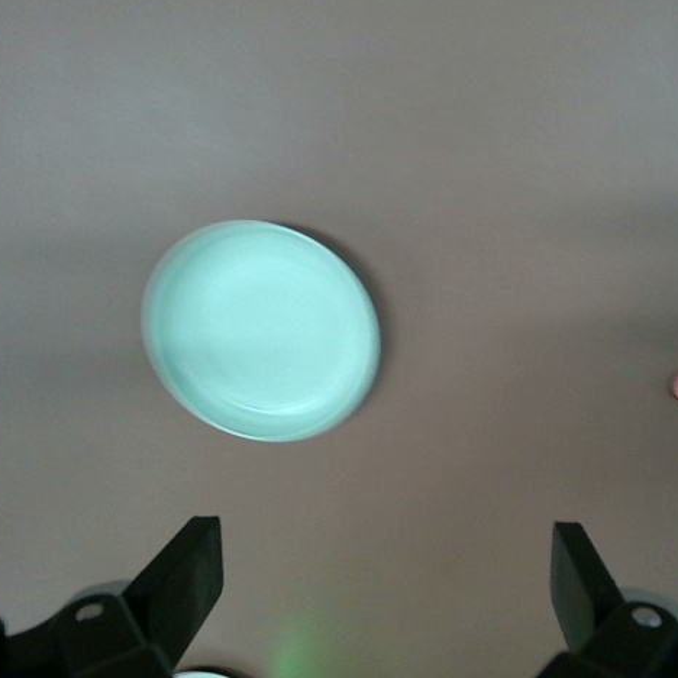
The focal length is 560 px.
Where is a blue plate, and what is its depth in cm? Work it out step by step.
Pixel: (262, 333)
Endpoints: (151, 276), (370, 386)
Size in pixels = sqrt((370 - 151)**2 + (386 - 276)**2) = 245 px
Physical size ~ 21.2 cm
Distance = focal length * physical size / size in pixels = 560 * 21.2 / 245 = 48.5 cm
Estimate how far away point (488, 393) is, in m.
0.525
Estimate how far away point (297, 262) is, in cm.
48.7
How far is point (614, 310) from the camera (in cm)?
50.0
